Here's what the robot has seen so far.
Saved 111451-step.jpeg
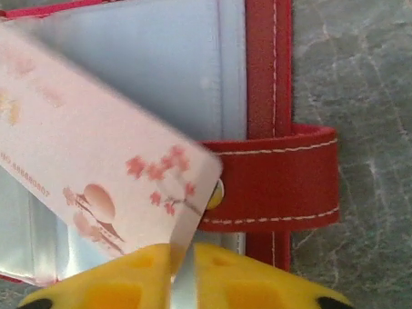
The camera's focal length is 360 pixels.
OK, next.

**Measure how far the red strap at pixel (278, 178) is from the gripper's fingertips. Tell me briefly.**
About 34 millimeters from the red strap at pixel (278, 178).

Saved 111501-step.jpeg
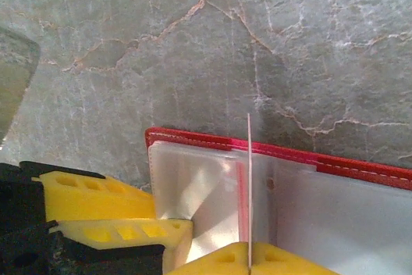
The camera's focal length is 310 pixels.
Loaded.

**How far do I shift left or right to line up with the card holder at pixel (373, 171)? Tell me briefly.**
It's 40 millimeters to the right.

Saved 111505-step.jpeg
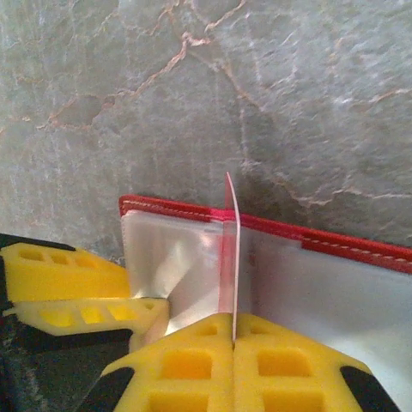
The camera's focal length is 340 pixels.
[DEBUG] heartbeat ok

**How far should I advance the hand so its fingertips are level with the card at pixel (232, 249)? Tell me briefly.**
About 36 millimeters, forward only.

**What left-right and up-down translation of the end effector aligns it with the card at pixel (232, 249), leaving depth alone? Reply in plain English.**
Needs 2 millimeters to the left and 3 millimeters up to point at the card at pixel (232, 249).

